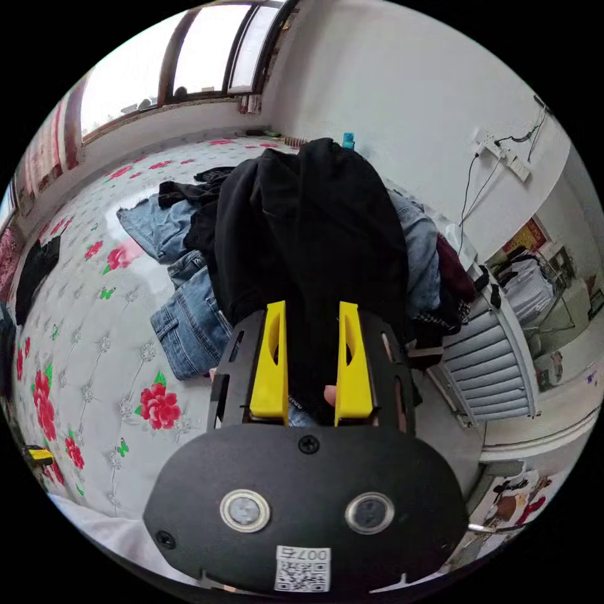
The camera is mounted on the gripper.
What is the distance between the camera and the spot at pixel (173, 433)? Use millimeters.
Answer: 169 mm
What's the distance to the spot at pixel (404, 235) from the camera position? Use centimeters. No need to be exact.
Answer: 25 cm
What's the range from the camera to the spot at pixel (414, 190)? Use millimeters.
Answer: 744 mm
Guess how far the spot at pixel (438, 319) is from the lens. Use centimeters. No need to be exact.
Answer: 29 cm
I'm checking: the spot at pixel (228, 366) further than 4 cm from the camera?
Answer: yes
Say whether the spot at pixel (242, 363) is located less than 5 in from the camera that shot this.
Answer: yes
